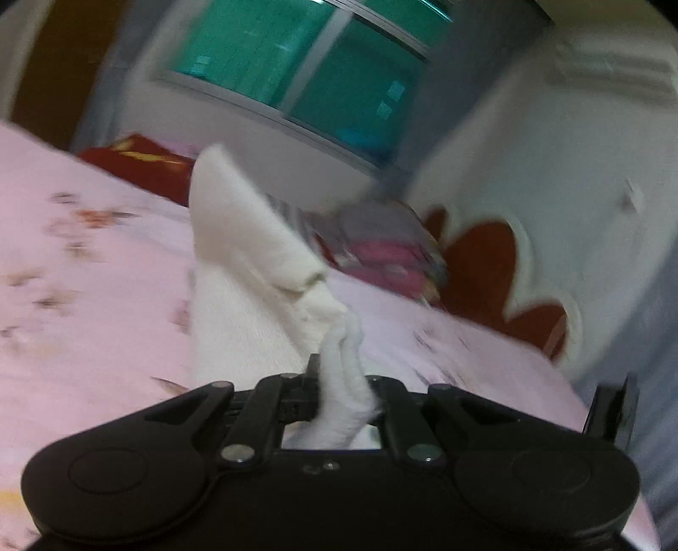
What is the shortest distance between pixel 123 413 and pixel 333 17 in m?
2.024

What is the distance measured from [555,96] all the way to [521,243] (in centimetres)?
97.7

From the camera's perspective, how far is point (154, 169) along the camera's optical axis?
968 mm

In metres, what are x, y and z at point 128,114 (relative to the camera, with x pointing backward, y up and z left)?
(-1.319, 0.994, 1.163)

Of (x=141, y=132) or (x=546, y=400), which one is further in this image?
(x=141, y=132)

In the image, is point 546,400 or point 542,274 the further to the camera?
point 542,274

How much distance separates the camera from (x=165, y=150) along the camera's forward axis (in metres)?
1.184

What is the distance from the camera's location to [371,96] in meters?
1.630

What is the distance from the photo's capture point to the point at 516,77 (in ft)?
4.958

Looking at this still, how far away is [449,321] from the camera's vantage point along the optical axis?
0.670 metres

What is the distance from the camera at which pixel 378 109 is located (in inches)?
66.12

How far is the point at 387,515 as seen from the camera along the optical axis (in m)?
0.043

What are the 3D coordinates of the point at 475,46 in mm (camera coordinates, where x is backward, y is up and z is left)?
(-1366, 1488, -884)

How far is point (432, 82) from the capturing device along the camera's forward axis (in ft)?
4.849

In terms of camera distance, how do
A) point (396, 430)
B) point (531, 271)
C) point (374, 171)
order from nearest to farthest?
1. point (396, 430)
2. point (531, 271)
3. point (374, 171)

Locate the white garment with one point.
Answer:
[245, 262]

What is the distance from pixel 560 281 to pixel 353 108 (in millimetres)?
1449

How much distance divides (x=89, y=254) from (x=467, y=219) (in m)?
1.690
